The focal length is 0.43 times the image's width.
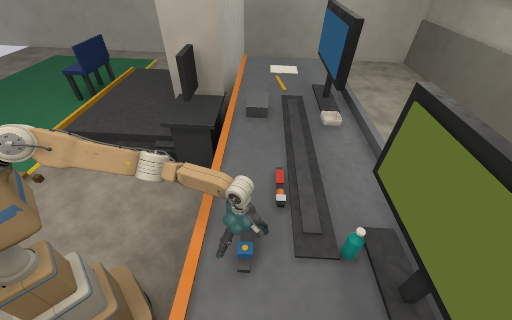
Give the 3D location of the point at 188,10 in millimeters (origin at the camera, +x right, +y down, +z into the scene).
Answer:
(-539, -1194, 1849)

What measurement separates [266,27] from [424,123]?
5334mm

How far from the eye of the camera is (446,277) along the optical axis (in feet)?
1.871

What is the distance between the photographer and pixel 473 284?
0.500 meters

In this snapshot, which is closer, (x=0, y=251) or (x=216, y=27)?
(x=0, y=251)

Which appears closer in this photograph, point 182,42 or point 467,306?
point 467,306

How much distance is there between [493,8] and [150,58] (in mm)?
6208

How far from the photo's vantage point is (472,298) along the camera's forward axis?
500mm

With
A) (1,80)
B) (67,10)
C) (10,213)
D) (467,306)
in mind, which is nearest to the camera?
(467,306)

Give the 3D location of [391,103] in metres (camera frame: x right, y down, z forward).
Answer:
(2.290, -0.955, 3.912)

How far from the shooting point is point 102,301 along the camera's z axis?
110.5cm

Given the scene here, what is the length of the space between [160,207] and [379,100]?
3818 mm

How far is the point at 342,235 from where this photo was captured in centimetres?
101.4

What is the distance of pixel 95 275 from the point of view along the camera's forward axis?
1.230m

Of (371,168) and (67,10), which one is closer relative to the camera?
(371,168)

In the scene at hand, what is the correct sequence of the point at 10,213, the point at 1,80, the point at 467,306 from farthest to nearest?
the point at 1,80
the point at 10,213
the point at 467,306

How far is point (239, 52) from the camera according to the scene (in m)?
3.514

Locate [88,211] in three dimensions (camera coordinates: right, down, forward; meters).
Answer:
(-1.529, 0.470, 2.113)

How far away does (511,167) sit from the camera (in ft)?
1.482

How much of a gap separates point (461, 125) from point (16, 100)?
529.3 centimetres

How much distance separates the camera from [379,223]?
1066 mm

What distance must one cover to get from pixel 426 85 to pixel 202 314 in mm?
1036

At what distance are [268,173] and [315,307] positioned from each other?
67.1 cm
